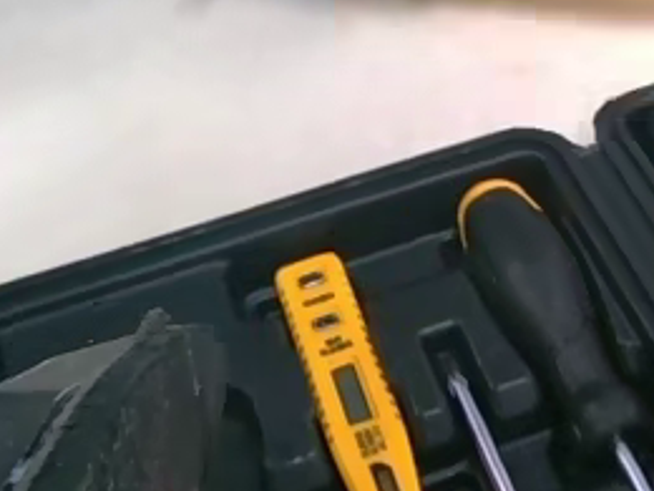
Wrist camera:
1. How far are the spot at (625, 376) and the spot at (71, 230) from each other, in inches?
Approx. 6.9 in.
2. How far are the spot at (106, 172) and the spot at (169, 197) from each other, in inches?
Approx. 1.0 in.
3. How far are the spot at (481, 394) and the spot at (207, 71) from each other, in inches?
Approx. 6.8 in.
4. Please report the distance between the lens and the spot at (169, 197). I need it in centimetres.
Approx. 31.6 cm.
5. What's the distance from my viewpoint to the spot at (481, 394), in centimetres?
Approx. 23.0 cm.
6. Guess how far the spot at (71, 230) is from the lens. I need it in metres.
Approx. 0.316 m.
